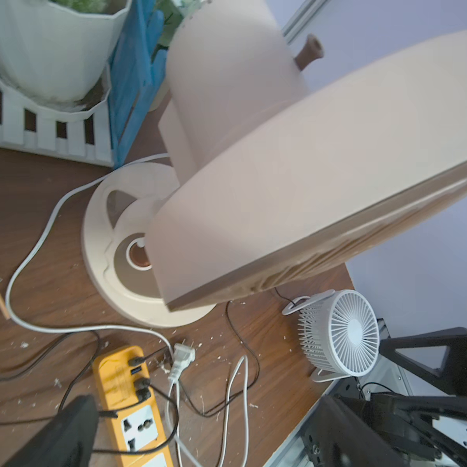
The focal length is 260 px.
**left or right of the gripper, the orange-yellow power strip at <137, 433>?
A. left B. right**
A

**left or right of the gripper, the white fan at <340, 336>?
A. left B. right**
B

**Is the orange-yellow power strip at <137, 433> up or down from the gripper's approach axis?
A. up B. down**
B

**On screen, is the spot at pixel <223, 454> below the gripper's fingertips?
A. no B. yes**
B

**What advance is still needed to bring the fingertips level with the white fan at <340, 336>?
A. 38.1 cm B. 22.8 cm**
B

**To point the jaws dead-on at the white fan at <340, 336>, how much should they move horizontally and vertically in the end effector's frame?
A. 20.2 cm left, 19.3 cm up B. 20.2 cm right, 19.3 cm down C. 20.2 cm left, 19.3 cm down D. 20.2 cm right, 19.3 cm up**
B

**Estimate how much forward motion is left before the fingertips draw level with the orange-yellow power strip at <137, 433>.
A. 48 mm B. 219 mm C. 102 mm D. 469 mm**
C

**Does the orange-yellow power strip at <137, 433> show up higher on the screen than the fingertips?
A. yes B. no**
B

